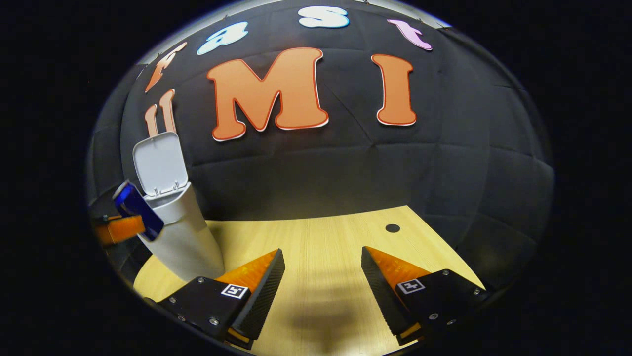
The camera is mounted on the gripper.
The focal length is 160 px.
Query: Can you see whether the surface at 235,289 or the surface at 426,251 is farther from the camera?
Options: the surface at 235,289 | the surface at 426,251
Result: the surface at 426,251
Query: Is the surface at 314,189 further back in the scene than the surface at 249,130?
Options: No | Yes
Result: Yes
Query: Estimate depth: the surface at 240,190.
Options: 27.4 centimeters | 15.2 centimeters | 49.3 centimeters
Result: 49.3 centimeters
